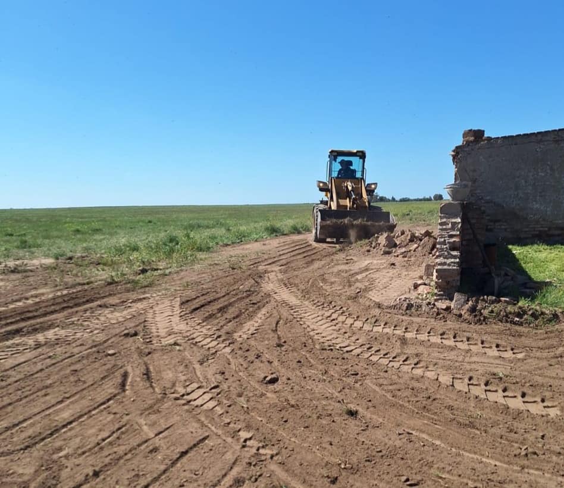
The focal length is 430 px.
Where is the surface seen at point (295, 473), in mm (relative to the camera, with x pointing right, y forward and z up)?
(103, 3305, -1757)

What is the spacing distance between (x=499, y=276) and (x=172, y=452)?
6671 mm

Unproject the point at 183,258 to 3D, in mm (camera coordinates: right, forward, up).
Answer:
(-3087, 13523, -457)

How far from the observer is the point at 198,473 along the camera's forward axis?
3.31 meters

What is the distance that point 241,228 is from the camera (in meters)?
26.1

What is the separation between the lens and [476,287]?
315 inches

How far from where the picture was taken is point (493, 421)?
405 cm

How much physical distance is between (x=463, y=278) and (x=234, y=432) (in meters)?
6.05

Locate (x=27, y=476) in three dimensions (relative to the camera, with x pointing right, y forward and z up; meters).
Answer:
(-1.94, 3.29, -1.78)

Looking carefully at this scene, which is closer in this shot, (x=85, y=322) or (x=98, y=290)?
(x=85, y=322)

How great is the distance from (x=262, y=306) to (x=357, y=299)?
182 cm

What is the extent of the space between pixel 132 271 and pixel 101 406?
773cm

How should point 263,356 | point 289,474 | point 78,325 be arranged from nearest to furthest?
point 289,474 → point 263,356 → point 78,325

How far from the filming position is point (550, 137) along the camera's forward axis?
11.4m

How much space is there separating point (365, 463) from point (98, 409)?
2.62 metres

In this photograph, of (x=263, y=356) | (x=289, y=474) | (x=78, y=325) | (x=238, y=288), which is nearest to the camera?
(x=289, y=474)

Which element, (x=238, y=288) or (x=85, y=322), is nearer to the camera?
(x=85, y=322)

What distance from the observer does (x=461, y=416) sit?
4.14 metres

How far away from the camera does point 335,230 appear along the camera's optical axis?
1549 centimetres

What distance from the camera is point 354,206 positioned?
1603cm

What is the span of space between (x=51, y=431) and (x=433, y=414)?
11.7ft

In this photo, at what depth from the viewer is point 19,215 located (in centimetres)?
6662

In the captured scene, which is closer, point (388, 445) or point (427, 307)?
point (388, 445)
